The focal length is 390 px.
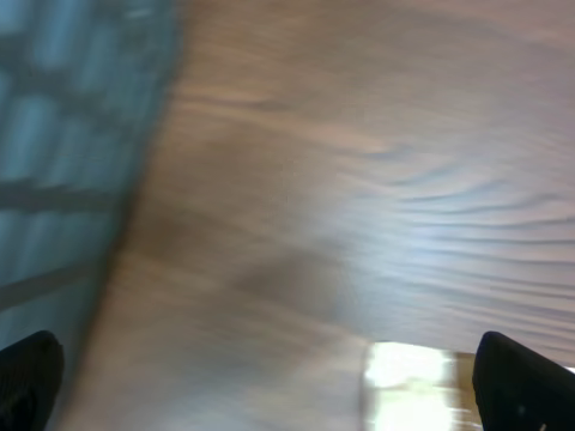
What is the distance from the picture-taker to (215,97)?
0.257 metres

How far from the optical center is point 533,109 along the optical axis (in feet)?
0.818

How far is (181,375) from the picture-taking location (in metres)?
0.252

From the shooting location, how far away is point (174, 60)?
0.831ft

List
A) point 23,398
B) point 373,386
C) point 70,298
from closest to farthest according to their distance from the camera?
point 23,398
point 70,298
point 373,386

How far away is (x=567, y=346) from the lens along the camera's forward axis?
24.3 centimetres

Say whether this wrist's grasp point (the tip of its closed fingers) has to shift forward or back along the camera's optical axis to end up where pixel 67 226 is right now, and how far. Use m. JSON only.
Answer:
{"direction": "forward", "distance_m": 0.100}

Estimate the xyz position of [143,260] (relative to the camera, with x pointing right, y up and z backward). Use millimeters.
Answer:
(-97, -30, -255)

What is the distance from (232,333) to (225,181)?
9.9cm

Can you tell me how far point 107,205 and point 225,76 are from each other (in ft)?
0.373

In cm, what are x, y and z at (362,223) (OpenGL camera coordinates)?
(4.7, -0.5, -25.0)

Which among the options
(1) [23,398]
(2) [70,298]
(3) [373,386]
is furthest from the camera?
(3) [373,386]

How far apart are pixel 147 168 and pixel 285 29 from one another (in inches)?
5.11

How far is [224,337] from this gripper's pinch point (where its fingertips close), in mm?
167

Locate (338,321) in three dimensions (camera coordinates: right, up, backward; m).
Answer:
(0.032, -0.067, -0.249)

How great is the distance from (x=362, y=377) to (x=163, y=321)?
0.133m

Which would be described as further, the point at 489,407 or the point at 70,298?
the point at 70,298

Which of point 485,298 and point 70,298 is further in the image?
point 485,298

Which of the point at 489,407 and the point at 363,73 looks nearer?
the point at 489,407

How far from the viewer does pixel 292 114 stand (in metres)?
0.254

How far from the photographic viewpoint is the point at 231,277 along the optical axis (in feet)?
0.828

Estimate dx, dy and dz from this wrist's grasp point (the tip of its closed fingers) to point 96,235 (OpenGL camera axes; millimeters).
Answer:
(-107, 22, -130)

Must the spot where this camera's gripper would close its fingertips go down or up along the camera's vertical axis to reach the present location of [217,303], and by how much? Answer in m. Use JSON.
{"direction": "down", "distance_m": 0.024}

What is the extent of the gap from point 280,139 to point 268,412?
17.7 cm

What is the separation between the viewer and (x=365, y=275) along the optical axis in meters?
0.249

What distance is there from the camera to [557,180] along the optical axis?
0.811 feet

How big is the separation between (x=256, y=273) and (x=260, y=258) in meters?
0.010
